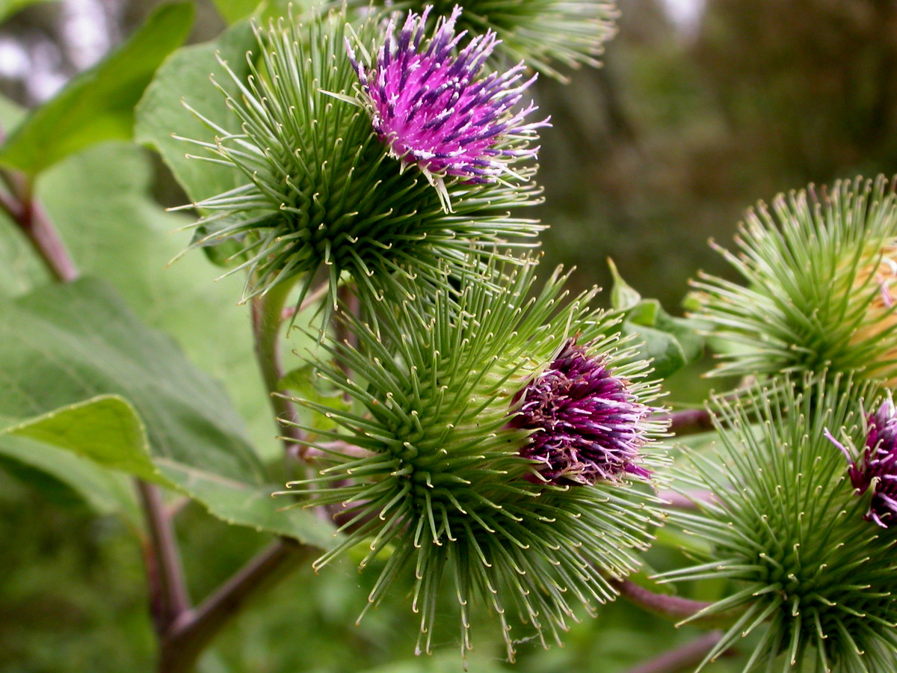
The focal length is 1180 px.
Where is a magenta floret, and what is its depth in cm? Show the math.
Position in the image: (447, 103)
Edges: (348, 42), (515, 173)
Size in the image = √((515 - 348)² + (173 - 42)²) = 212 px
Real size ≈ 2.0 cm
Depth = focal length × real size / size in the image = 1180 × 2.0 / 212 = 11.1 cm
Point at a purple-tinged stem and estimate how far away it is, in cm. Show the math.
Position in the image: (161, 561)
Edges: (151, 484), (170, 624)
Size in the image = √((170 - 151)² + (624 - 484)²) = 141 px
Real size ≈ 1.9 cm
Depth = focal length × real size / size in the image = 1180 × 1.9 / 141 = 15.9 cm
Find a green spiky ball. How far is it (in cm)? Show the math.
Position in the image: (474, 458)
Edges: (414, 297), (543, 641)
Size in the image = √((543 - 414)² + (641 - 297)²) = 367 px
Real size ≈ 3.6 cm
Depth = focal length × real size / size in the image = 1180 × 3.6 / 367 = 11.6 cm
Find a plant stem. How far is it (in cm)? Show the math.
Position in the image: (272, 362)
Edges: (264, 293), (290, 455)
Size in the image = √((290 - 264)² + (455 - 293)²) = 164 px
Real size ≈ 1.7 cm
Depth = focal length × real size / size in the image = 1180 × 1.7 / 164 = 12.2 cm
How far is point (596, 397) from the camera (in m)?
0.112
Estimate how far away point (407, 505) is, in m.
0.114
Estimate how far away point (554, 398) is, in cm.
11.2
